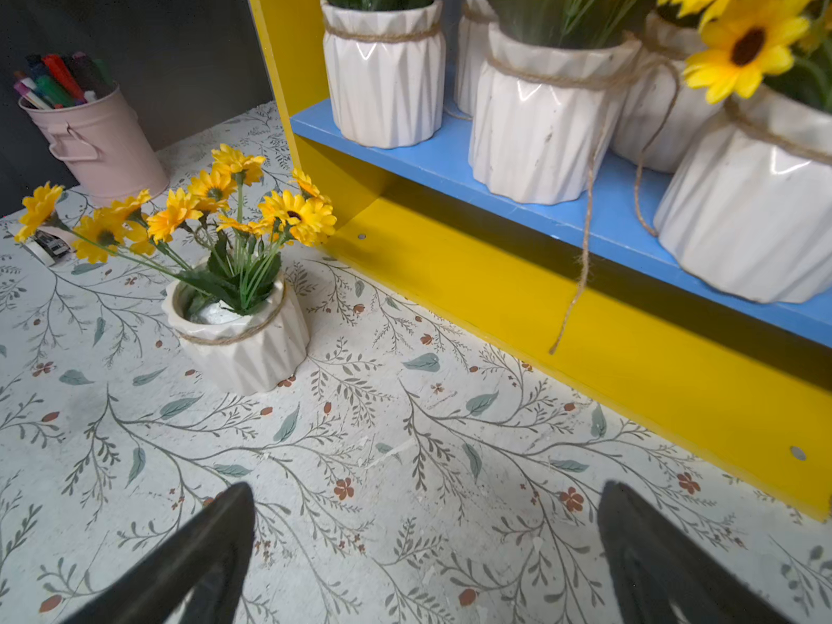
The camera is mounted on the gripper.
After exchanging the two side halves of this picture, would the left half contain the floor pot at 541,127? yes
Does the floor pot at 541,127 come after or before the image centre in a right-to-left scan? before
